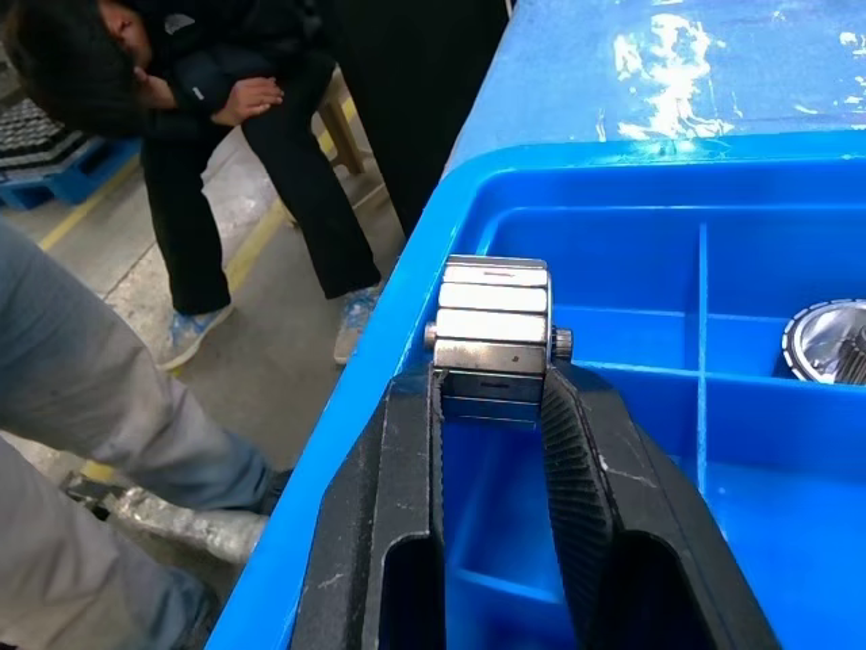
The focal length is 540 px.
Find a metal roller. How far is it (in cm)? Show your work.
Location: (491, 325)
Edges: (494, 417), (503, 258)
Size in the image = √((503 - 494)² + (417 - 258)²) = 159 px
Physical size ≈ 3.2 cm
Distance from the camera = focal length × physical size / size in the image = 540 × 3.2 / 159 = 10.9 cm
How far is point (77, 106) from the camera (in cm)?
86.7
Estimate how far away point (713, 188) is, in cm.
13.3
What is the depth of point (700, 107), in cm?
24.7
